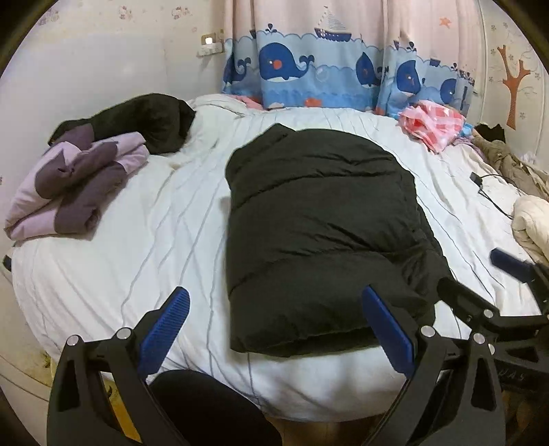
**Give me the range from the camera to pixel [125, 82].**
~26.0 in.

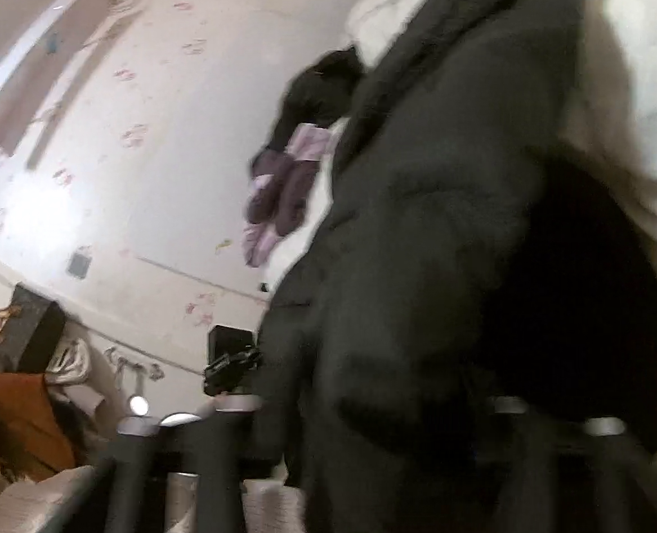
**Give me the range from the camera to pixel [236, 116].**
~52.1 in.

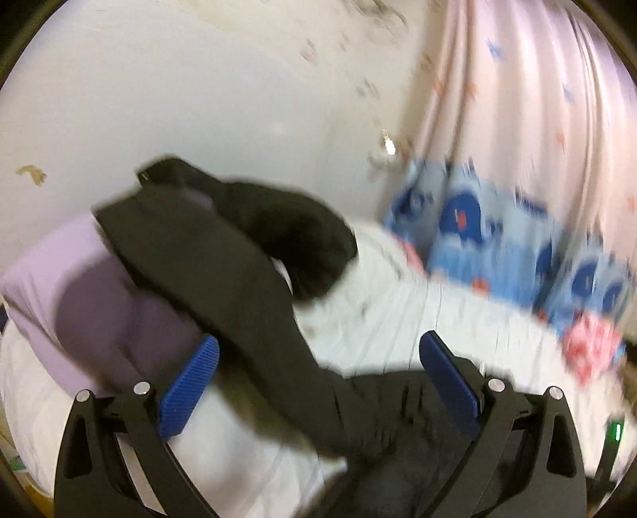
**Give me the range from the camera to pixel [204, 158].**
~22.0 in.

